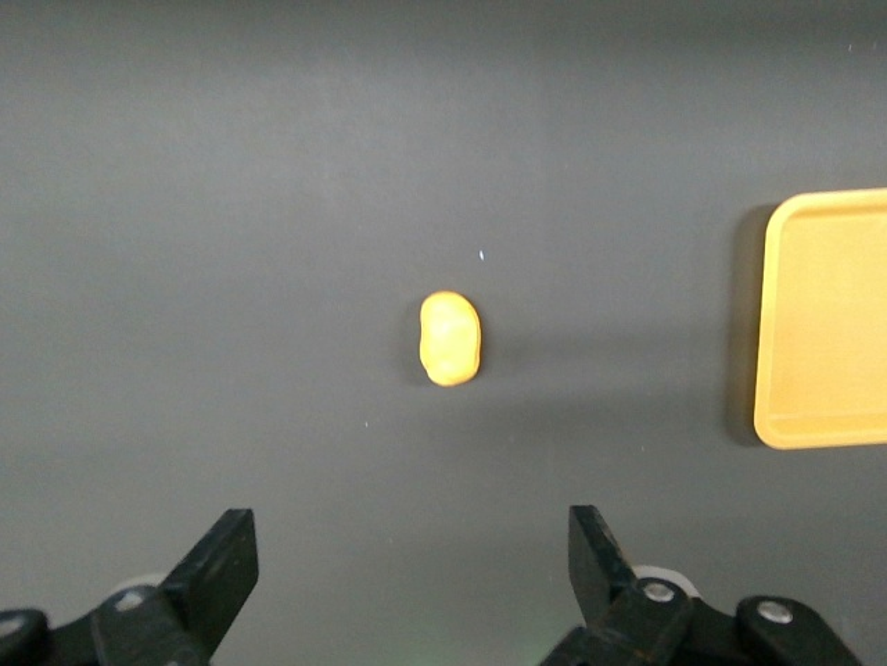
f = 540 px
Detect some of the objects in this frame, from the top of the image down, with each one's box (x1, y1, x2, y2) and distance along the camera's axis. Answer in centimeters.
1. yellow plastic tray: [754, 189, 887, 448]; 55.8 cm
2. yellow oval object: [420, 291, 481, 387]; 50.6 cm

